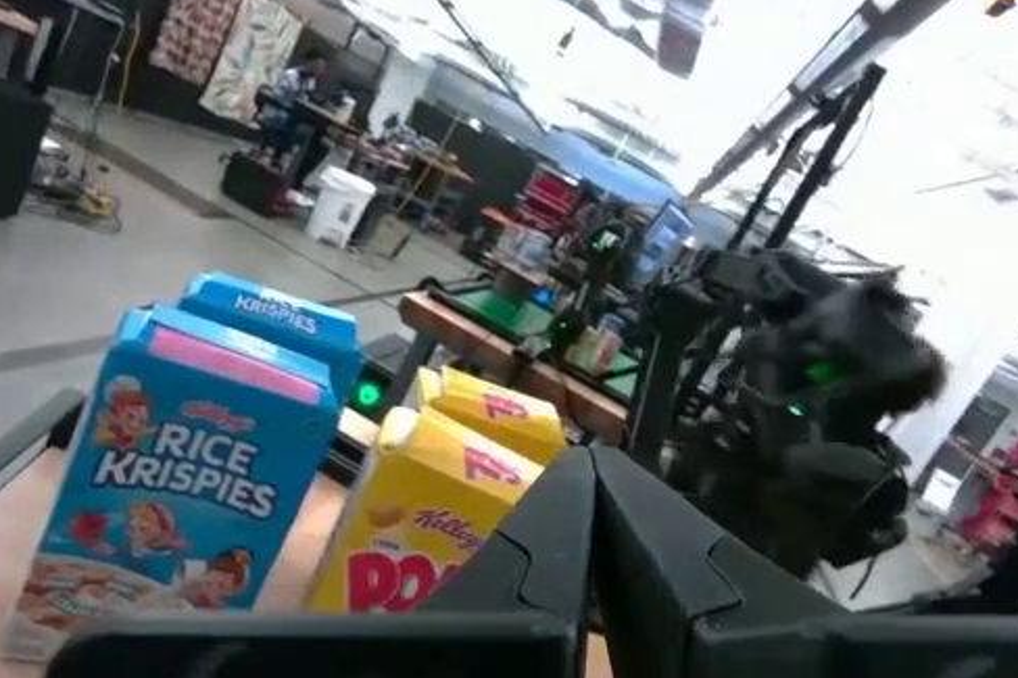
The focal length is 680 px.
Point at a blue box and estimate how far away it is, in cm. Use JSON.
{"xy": [211, 416], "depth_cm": 22.3}
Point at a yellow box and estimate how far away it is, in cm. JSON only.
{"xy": [439, 485], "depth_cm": 23.7}
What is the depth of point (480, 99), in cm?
520.4
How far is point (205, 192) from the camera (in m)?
5.01
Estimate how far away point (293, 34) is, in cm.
525.9
